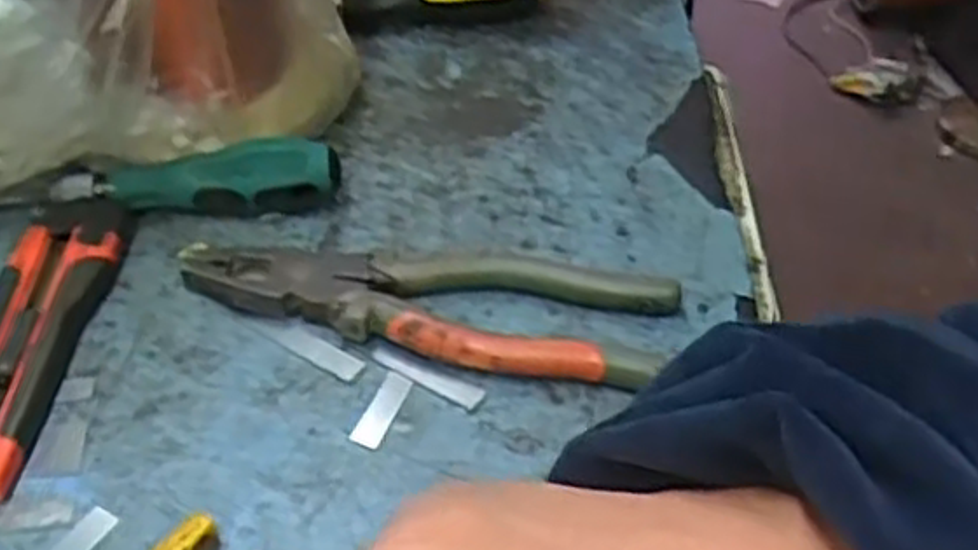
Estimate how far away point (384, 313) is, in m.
0.424
